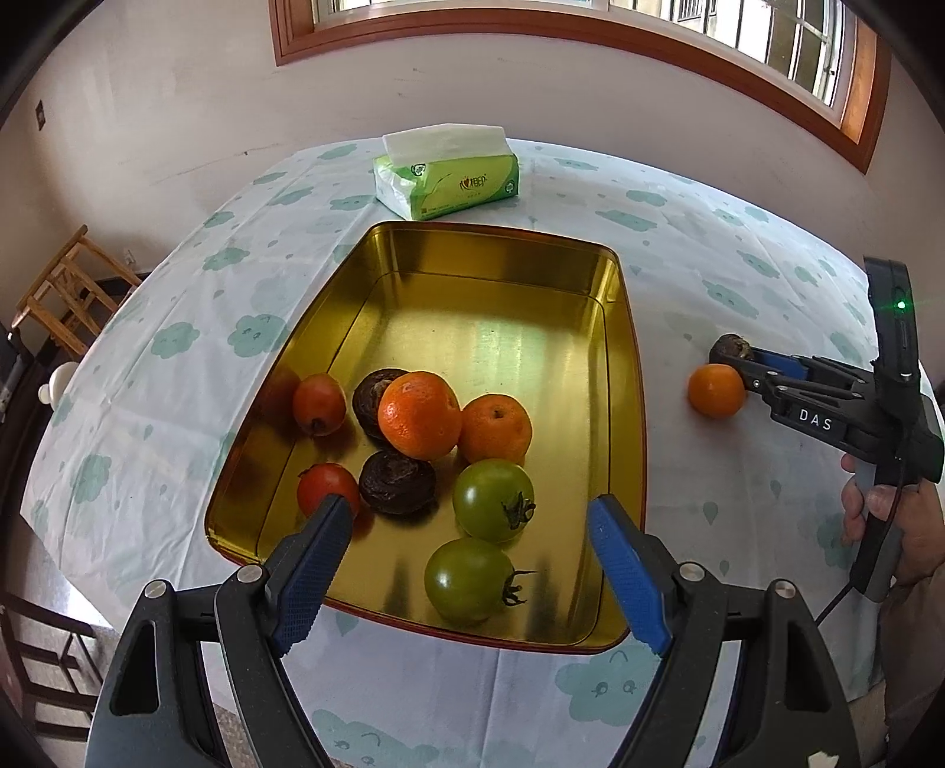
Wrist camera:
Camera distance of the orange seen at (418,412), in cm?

15.0 centimetres or so.

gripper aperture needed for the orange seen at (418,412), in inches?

It's about 1.5 inches across.

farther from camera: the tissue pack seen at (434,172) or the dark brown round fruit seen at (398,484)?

Farther: the tissue pack

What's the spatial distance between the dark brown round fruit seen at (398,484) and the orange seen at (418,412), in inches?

roughly 1.4 inches

